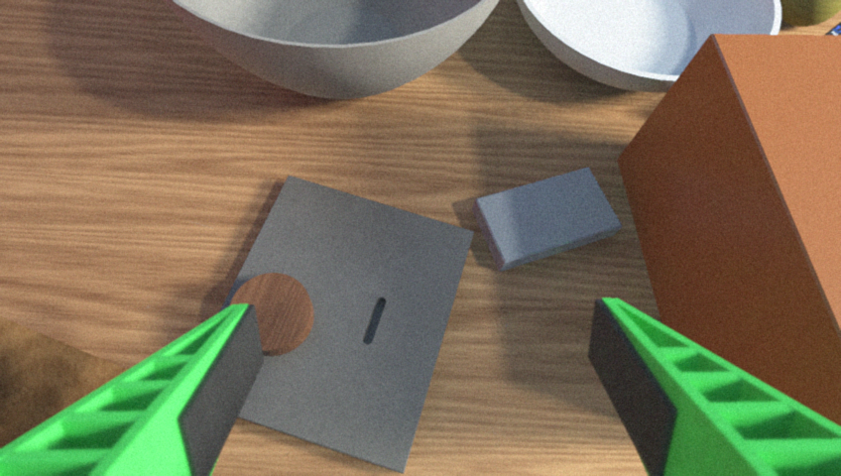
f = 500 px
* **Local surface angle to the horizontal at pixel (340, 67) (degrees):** 75
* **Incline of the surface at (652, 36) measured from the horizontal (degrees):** 0
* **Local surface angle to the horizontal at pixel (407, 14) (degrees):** 47
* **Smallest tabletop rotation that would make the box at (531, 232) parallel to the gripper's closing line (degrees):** 19
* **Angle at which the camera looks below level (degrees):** 64
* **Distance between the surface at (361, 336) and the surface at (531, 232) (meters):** 0.10
